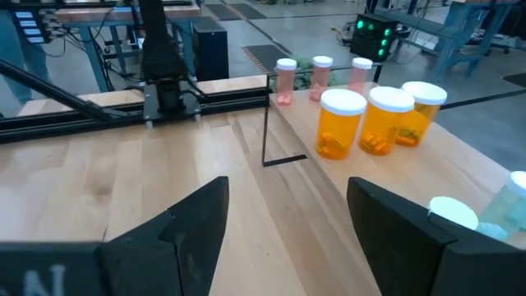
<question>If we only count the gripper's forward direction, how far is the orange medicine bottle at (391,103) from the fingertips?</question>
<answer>17 cm.</answer>
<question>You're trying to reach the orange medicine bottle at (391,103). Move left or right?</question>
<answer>Right.</answer>
